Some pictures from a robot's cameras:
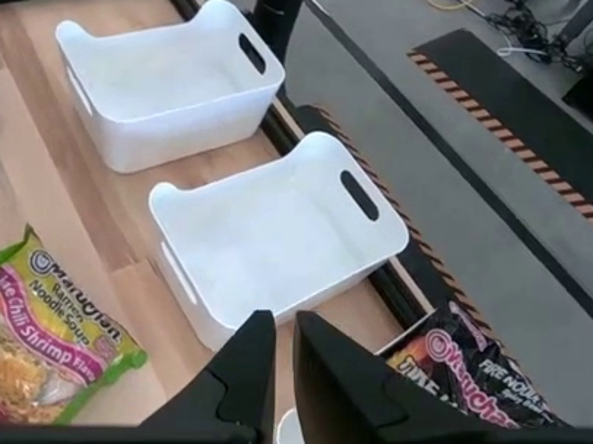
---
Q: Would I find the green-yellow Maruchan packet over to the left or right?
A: Left
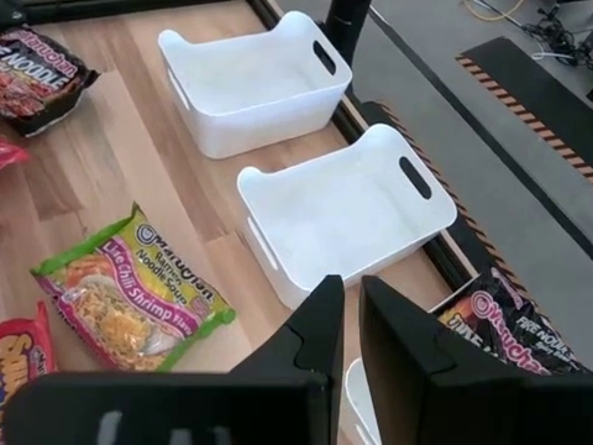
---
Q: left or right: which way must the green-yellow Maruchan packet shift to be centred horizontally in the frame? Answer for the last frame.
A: Right
